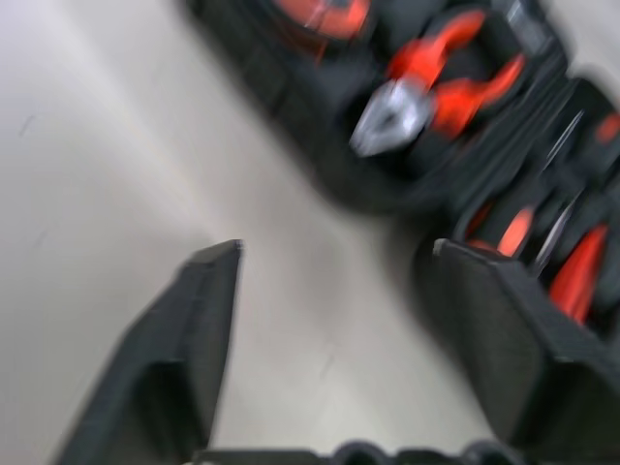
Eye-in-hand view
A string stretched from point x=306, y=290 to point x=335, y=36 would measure 96 millimeters.
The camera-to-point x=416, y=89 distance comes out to 150 millimeters.
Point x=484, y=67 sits 184 millimeters from the camera.
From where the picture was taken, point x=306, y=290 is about 130 millimeters away.
